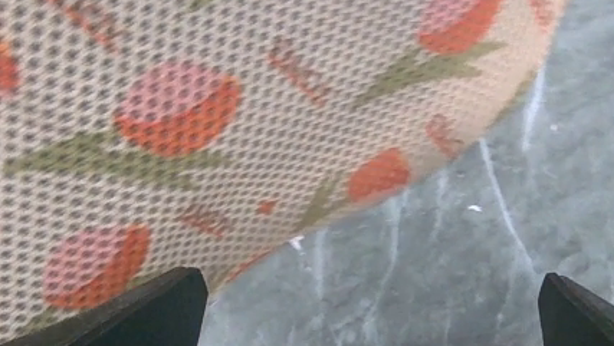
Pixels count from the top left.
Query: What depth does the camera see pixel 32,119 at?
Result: Roughly 149 millimetres.
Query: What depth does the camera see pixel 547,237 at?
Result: Roughly 247 millimetres.
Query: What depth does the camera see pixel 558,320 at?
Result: Roughly 122 millimetres.
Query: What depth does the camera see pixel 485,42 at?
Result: Roughly 180 millimetres.
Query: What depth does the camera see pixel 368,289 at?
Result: Roughly 230 millimetres.
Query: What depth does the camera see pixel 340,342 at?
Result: Roughly 231 millimetres.
